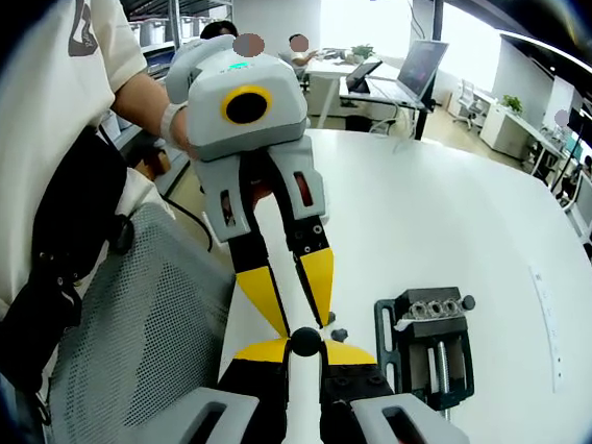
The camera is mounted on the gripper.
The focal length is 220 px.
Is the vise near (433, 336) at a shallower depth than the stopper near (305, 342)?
nope
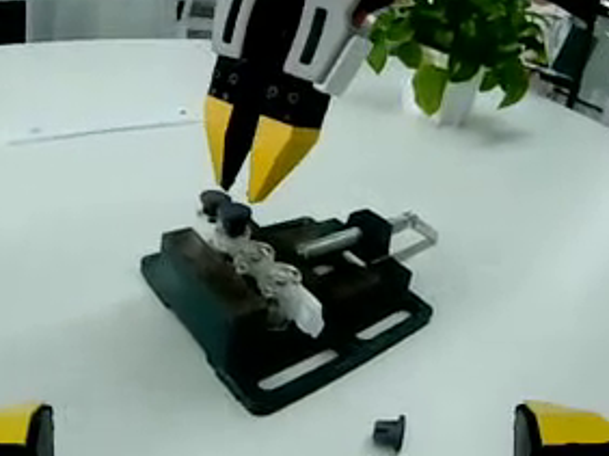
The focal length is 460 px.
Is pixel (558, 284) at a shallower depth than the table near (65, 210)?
nope
